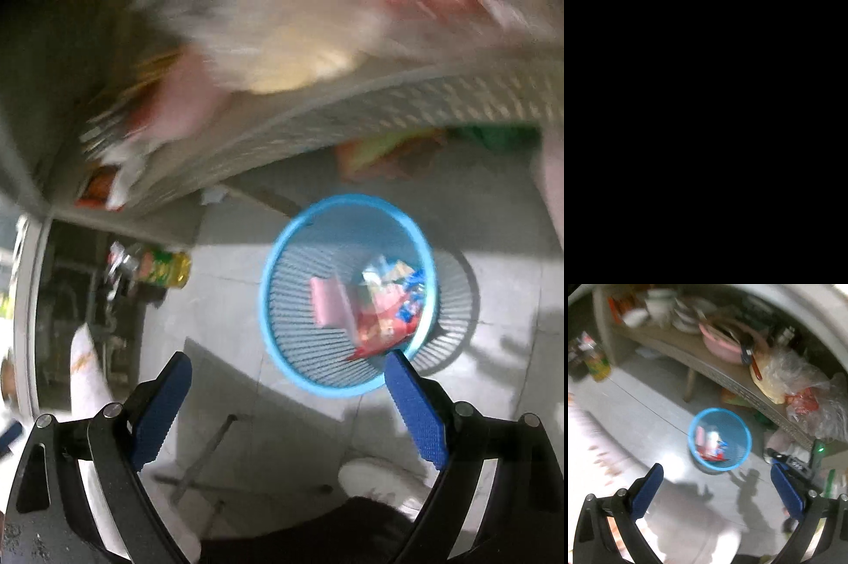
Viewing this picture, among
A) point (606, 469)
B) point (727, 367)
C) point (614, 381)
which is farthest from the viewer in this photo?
point (614, 381)

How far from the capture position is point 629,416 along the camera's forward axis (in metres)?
0.657

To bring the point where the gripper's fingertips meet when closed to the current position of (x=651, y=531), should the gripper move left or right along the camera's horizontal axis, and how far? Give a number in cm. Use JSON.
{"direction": "left", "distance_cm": 9.6}

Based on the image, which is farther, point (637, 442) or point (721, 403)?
point (721, 403)

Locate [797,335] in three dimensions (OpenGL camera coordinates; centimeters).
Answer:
(43.7, 45.2, -43.4)

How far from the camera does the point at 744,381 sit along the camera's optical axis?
1.453 ft

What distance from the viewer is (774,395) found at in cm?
41.5

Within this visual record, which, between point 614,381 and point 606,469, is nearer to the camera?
point 606,469

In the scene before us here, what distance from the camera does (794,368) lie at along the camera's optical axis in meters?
0.344

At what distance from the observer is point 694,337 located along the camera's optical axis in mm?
481

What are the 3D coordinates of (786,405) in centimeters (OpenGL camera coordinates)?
(29.4, 7.0, -42.7)

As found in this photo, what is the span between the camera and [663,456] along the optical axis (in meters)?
0.628

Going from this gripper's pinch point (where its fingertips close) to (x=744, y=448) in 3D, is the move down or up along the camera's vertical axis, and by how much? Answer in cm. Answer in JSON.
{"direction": "down", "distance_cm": 6.0}

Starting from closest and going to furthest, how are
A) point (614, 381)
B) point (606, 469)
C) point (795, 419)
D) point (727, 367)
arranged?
point (606, 469), point (795, 419), point (727, 367), point (614, 381)

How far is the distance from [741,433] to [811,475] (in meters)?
0.383

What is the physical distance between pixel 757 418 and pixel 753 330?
540mm

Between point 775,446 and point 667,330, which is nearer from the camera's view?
point 667,330

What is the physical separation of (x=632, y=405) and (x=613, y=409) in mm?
131

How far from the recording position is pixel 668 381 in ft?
2.615

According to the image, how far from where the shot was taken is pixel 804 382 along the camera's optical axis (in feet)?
1.075

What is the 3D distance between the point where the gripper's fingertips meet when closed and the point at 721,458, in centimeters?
48.2

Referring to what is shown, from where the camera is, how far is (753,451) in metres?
0.754

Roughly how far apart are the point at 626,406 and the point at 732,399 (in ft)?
2.015

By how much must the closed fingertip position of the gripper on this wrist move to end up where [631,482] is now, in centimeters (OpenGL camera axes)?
(-13.5, -5.5, -4.7)

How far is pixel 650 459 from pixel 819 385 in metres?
0.771

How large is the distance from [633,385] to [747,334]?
71.4 centimetres

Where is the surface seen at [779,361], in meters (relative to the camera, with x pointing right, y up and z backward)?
(0.224, 0.201, -0.340)
